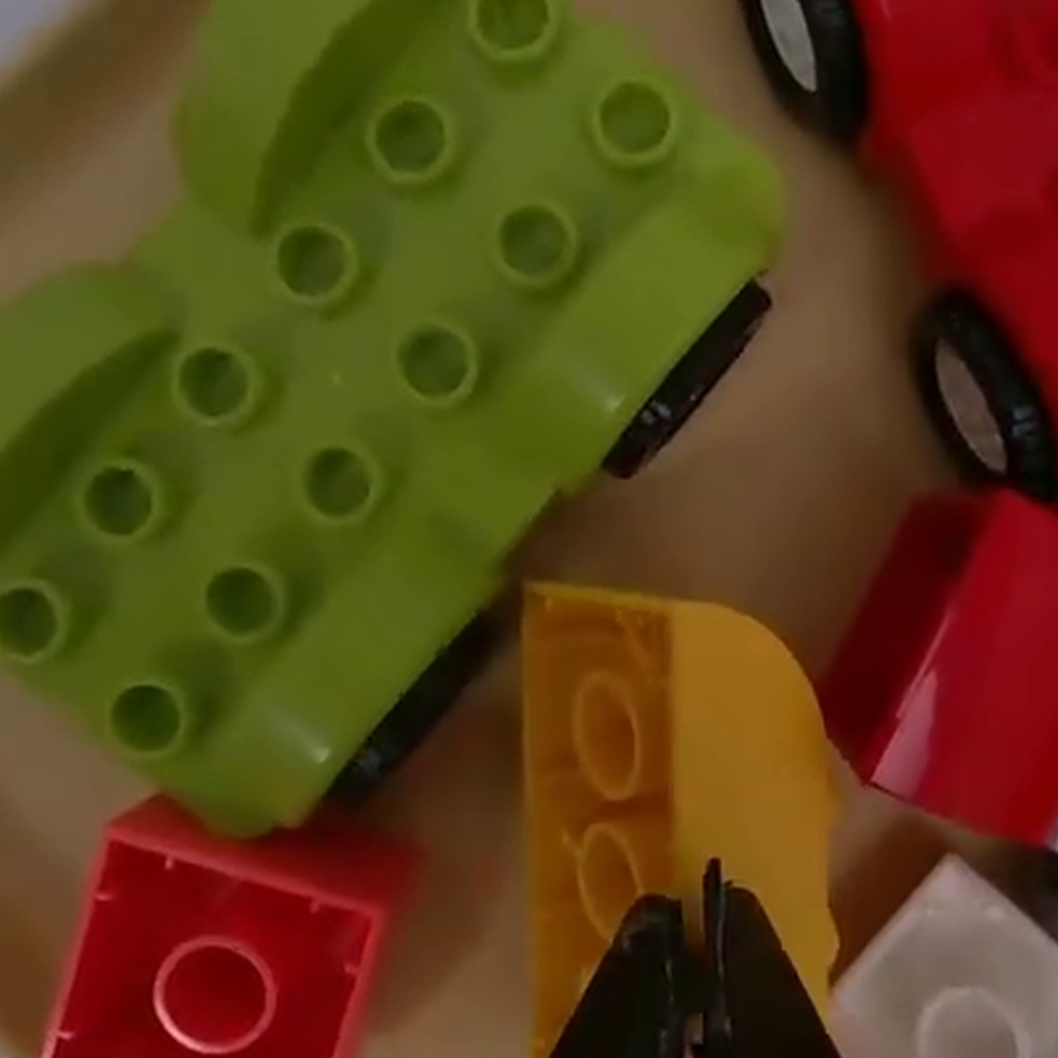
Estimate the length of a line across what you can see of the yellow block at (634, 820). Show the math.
True span ~ 3.4 cm
Edge pixels: (525, 824), (833, 815)
Apparent span = sqrt((833 - 525)**2 + (824 - 815)**2) = 308 px
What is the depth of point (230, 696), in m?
0.112
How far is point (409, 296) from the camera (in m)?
0.112
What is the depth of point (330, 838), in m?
0.126
